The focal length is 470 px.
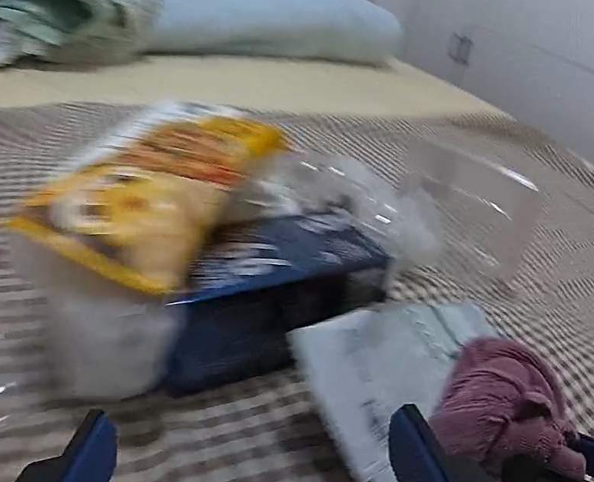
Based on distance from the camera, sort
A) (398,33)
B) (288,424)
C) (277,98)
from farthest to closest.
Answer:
(398,33), (277,98), (288,424)

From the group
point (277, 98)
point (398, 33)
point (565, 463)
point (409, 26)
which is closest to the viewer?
point (565, 463)

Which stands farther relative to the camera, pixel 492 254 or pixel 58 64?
pixel 58 64

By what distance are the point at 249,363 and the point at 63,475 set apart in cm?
15.8

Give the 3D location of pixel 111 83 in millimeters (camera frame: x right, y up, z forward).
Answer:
(-323, 292, 775)

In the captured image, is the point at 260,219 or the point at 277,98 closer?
the point at 260,219

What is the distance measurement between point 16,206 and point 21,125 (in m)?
0.190

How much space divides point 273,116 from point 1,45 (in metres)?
0.591

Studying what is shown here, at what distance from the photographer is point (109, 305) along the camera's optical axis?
0.589 ft

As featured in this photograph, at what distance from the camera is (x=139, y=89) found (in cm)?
75.9

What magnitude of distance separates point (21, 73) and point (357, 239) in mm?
856

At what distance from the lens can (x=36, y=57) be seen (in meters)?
0.875

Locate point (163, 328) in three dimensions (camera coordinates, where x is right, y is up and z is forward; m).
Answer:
(-0.054, -0.035, 0.184)

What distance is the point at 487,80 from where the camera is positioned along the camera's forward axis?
1.913m

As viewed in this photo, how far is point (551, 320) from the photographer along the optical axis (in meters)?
0.364

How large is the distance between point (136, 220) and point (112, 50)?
0.884 m

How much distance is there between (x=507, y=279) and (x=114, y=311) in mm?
349

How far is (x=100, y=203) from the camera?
0.197 m

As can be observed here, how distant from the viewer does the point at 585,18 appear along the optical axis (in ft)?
4.634

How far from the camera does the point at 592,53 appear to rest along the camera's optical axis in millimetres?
1424

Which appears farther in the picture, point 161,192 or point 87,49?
point 87,49

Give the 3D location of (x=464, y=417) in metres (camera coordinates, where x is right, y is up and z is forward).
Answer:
(0.076, -0.076, 0.192)

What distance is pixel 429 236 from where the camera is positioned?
361mm
